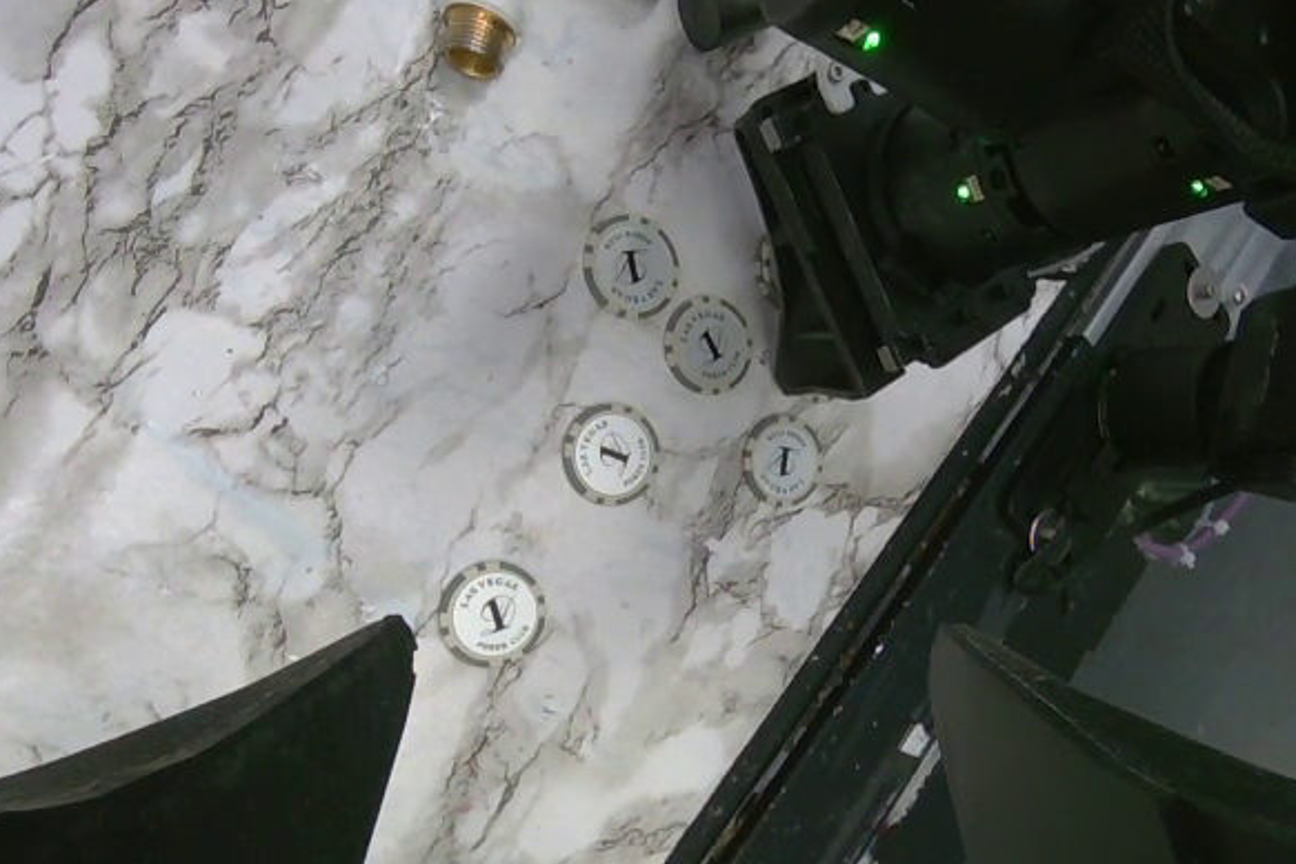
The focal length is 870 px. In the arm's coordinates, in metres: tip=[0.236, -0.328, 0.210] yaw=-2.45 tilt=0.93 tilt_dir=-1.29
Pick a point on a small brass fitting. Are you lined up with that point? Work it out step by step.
Small brass fitting: at (481, 36)
Going straight down, the gripper lands at: (442, 568)
Error right in the image ~ 0.009 m
Error up in the image ~ 0.179 m
Image right, in the arm's axes = (cos(yaw), sin(yaw)) = (cos(-2.45), sin(-2.45)) = (-0.770, -0.638)
Image up, in the arm's axes = (-sin(yaw), cos(yaw)) = (0.638, -0.770)
Move = error right * image right + error up * image up = 0.009 * (-0.770, -0.638) + 0.179 * (0.638, -0.770) = (0.107, -0.144) m
Goal = tip + move = (0.236, -0.328) + (0.107, -0.144) = (0.343, -0.472) m
Length of the move = sqrt(0.107**2 + (-0.144)**2) = 0.179 m
Lined up (within 0.02 m)? 0.179 >= 0.02, so no
